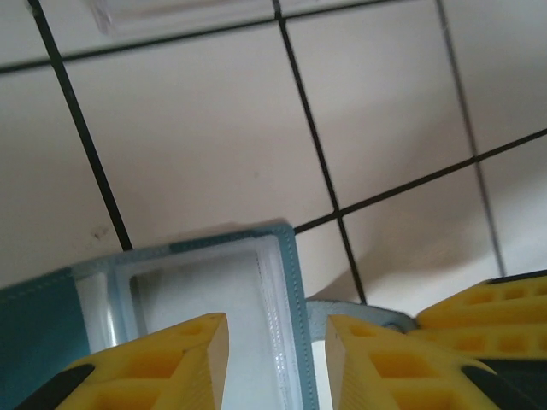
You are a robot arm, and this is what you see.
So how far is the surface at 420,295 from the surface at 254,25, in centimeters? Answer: 16.9
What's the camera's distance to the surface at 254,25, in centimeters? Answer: 15.8
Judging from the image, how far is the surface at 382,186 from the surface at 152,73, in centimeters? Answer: 12.6
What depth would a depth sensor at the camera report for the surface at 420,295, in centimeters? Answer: 19.3
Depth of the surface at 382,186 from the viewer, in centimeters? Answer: 18.3
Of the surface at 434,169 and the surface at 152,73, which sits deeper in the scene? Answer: surface at 434,169
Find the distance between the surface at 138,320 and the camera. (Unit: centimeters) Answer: 14.4
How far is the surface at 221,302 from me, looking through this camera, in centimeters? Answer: 15.6
